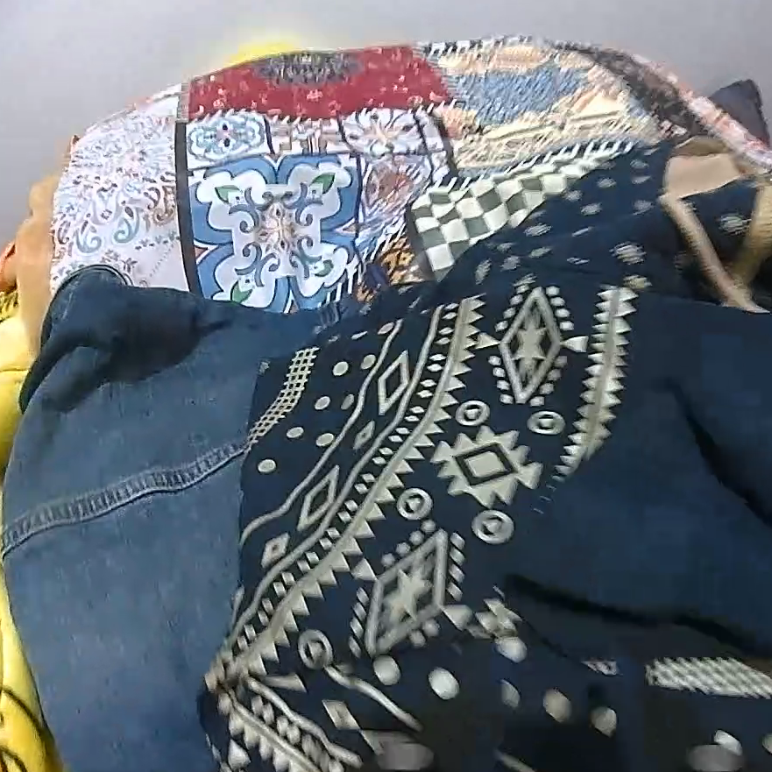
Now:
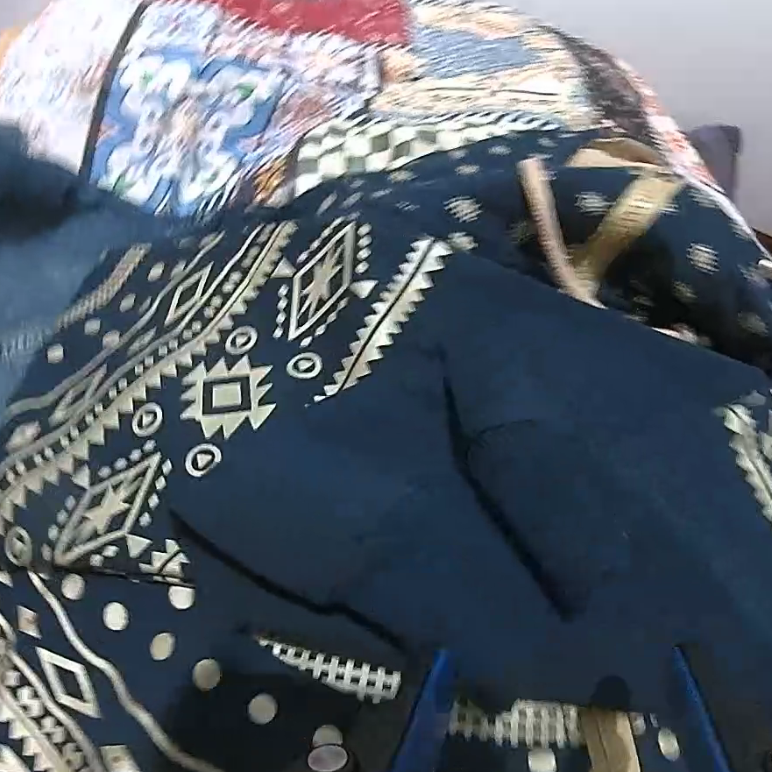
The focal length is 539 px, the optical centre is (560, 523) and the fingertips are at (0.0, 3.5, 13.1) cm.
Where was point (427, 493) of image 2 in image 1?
[708, 504]
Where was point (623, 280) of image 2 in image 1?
[770, 282]
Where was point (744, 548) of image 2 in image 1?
out of view
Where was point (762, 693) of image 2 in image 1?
out of view
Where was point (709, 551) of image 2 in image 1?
out of view
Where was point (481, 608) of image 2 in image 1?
[767, 588]
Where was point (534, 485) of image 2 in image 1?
out of view
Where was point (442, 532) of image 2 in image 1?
[725, 533]
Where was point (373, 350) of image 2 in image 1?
[608, 397]
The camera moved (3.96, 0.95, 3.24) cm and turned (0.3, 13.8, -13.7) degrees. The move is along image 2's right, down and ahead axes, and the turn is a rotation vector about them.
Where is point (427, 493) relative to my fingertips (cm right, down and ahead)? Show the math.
Match in image 1: (708, 504)
Lens distortion: small
Corrected for the turn = (708, 504) rotated by (-0.3, -13.8, 13.7) degrees = (576, 527)
Shift in x = 576 - 427 = 149 px
Pixels from centre = 576 - 560 = 16 px
Depth = (focal length * move right - pixels from centre * move ahead) / shift = (539 * 3.96 - 16 * 3.24) / 149 = (2134.44 - 51.84) / 149 = 2082.6 / 149 = 14.0 cm
Right of the camera = (x - centre x) * depth / focal length = (427 - 560) * 14.0 / 539 = -3.5 cm
Down from the camera = (y - centre y) * depth / focal length = (493 - 523) * 14.0 / 539 = -0.8 cm
Offset = (right, down, depth) - fingertips = (-3.5, -0.8, 14.0) - (0.0, 3.5, 13.1) = (-3.5, -4.3, 0.9) cm
Would closing now pinch that exact spot? no
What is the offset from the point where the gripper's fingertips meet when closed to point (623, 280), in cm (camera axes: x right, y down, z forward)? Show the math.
Match in image 1: (770, 282)
Lens distortion: too large to triangulate
Depth by eye: about 19.5 cm
Right of the camera: about 2.4 cm
Down from the camera: about -9.5 cm
Offset = (right, down, depth) - fingertips = (2.4, -9.5, 19.5) - (0.0, 3.5, 13.1) = (2.4, -13.0, 6.4) cm
Would closing now pinch that exact spot? no
